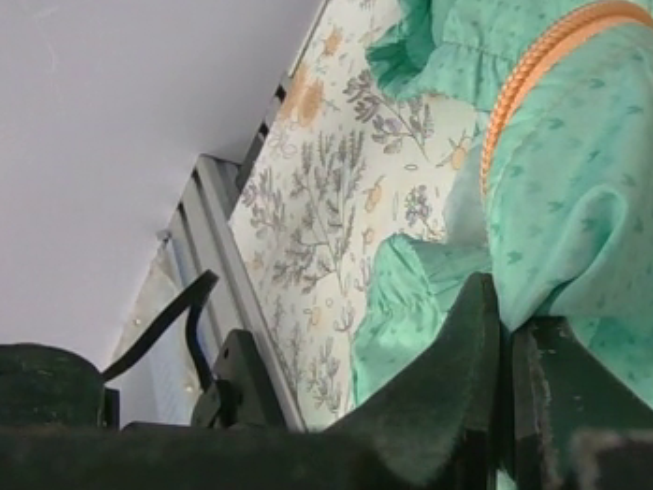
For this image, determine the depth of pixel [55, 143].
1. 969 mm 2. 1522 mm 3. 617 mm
3. 617 mm
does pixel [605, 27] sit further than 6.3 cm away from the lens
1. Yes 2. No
1. Yes
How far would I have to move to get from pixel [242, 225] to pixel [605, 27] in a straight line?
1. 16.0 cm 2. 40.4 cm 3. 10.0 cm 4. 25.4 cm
2. 40.4 cm
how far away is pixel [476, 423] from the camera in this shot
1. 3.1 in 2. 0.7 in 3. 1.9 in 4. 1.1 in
1. 3.1 in
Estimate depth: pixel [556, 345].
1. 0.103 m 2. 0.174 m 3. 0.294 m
1. 0.103 m
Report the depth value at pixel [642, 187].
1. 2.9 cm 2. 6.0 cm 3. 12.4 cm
3. 12.4 cm
